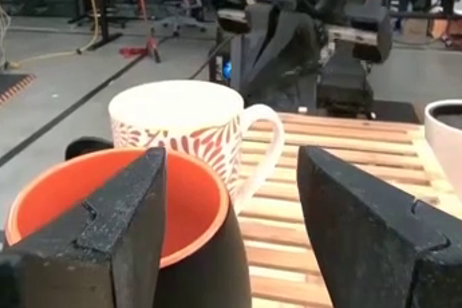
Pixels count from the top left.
The dark mug at column 209, row 278 appears at a camera distance of fifteen centimetres.
Relative to where the gripper currently aims, the dark mug at column 209, row 278 lies zero centimetres left and six centimetres down.
